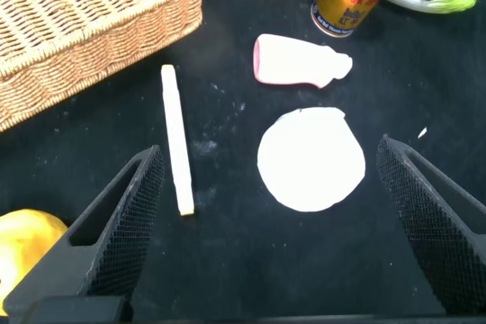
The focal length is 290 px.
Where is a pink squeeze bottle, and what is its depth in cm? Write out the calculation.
Location: (297, 60)
Edges: (299, 84), (304, 41)
Size in the image = sqrt((304 - 299)**2 + (84 - 41)**2) = 43 px
Real size ~ 5.0 cm
Distance from the camera = focal length * real size / size in the image = 290 * 5.0 / 43 = 33.7 cm
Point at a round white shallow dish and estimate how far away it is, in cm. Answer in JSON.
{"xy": [311, 158], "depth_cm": 28.1}
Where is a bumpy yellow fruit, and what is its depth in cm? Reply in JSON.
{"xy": [9, 261], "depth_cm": 16.3}
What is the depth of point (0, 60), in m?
0.203
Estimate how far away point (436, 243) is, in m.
0.085
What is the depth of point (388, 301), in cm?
29.2
